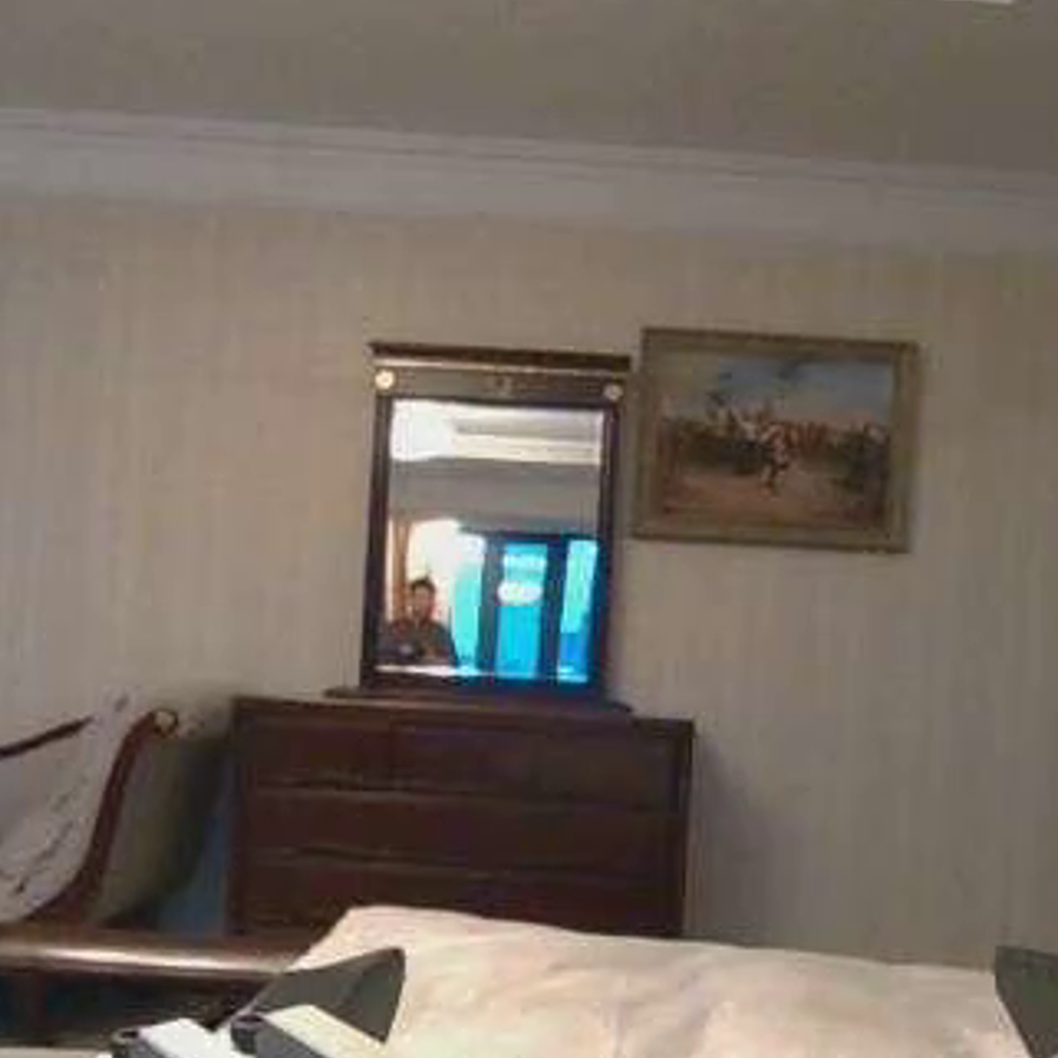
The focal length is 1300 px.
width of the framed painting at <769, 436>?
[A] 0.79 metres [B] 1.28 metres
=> [A]
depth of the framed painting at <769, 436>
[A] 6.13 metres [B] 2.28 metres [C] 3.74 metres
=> [C]
